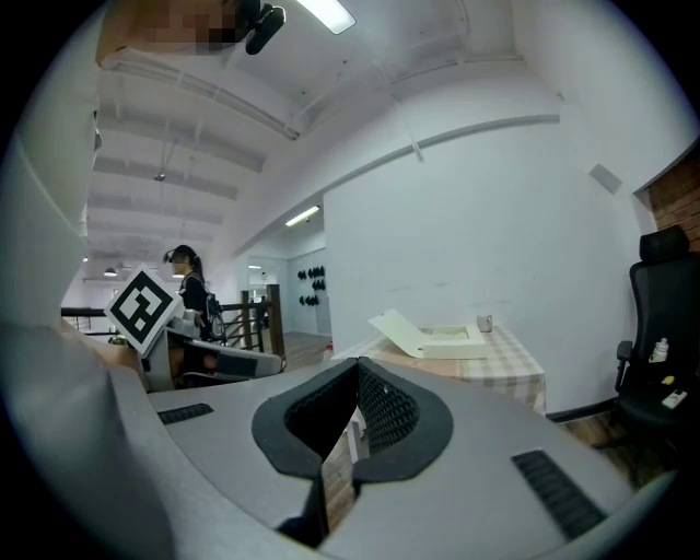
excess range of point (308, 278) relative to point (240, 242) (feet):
5.5
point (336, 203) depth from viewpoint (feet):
5.0
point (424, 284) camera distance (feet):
3.4
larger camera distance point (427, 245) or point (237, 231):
point (237, 231)
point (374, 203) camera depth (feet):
4.2
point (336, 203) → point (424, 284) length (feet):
3.7
